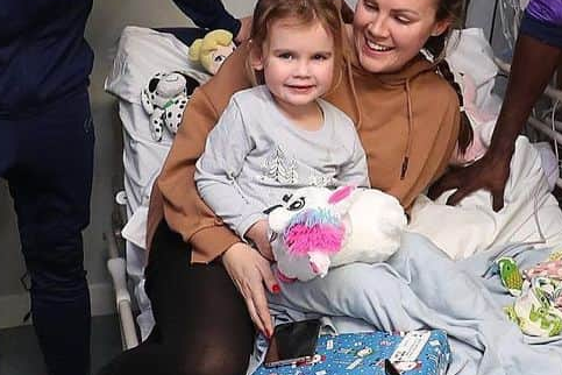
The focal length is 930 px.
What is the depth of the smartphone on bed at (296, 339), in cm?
170.2
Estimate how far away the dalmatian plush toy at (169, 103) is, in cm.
227.9
